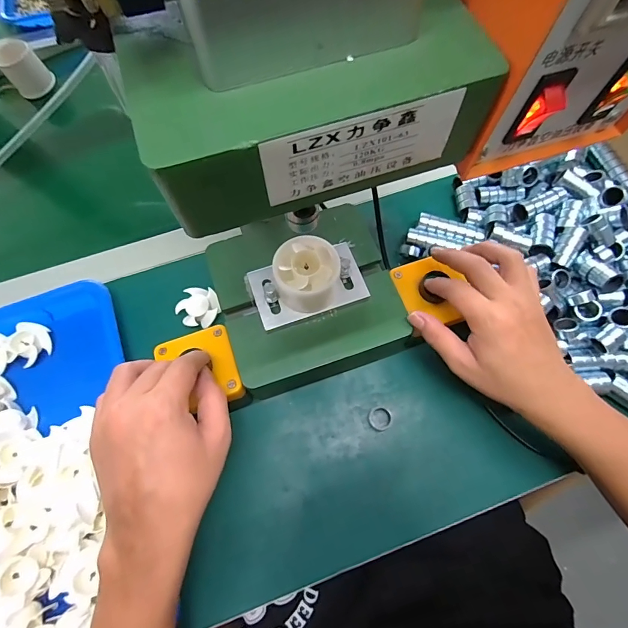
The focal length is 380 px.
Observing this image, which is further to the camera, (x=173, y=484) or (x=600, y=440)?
(x=600, y=440)

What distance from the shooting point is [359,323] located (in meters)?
0.352

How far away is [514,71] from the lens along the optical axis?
12.5 cm

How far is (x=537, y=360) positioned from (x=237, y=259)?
27.7 cm

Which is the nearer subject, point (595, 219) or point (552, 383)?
point (552, 383)

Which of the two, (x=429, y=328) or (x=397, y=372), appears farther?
(x=397, y=372)

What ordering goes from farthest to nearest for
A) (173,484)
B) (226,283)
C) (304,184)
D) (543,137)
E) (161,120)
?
1. (226,283)
2. (173,484)
3. (543,137)
4. (304,184)
5. (161,120)

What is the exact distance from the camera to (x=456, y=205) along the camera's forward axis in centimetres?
45.8

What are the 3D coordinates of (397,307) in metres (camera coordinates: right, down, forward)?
(0.077, -0.006, 0.350)

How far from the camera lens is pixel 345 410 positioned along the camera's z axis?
379 millimetres

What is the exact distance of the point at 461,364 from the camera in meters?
0.317

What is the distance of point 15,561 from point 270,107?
0.375 m

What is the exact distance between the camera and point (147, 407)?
0.244 meters

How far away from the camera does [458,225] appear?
0.429m

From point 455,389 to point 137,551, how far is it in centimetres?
29.4

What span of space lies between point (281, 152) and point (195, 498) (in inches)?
8.66

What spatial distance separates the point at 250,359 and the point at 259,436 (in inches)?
3.10

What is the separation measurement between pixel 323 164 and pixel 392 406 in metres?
0.293

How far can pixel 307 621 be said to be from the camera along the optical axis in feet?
1.455

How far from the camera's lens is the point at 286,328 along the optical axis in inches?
13.59

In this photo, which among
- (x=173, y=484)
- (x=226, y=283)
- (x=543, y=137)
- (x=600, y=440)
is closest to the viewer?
(x=543, y=137)

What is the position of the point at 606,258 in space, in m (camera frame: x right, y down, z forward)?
(0.289, -0.055, 0.378)

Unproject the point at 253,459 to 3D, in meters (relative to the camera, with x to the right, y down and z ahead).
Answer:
(-0.056, 0.134, 0.351)
